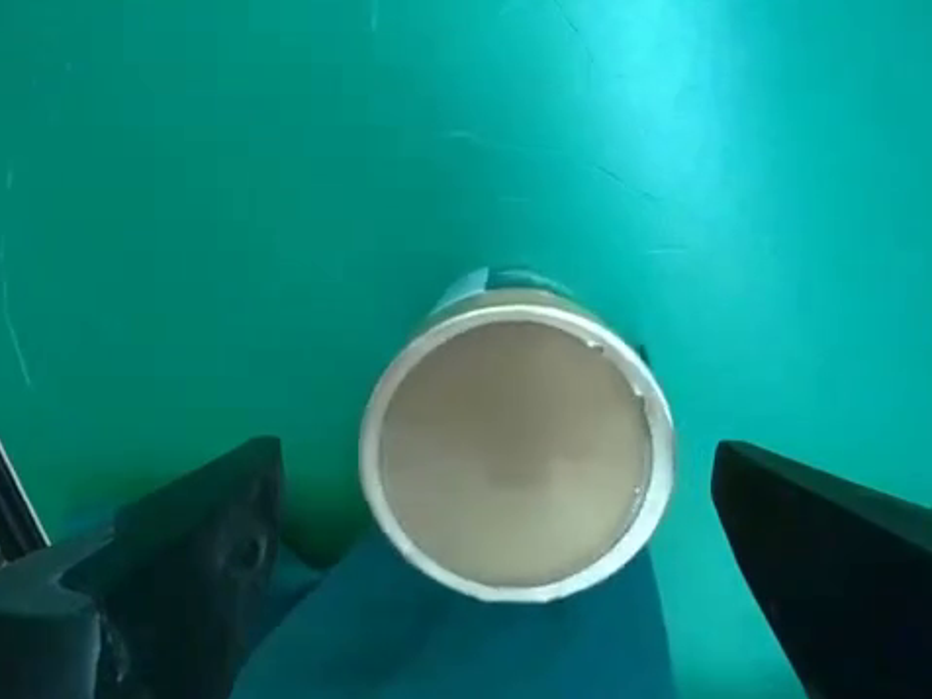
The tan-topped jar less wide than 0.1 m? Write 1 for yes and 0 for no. 1
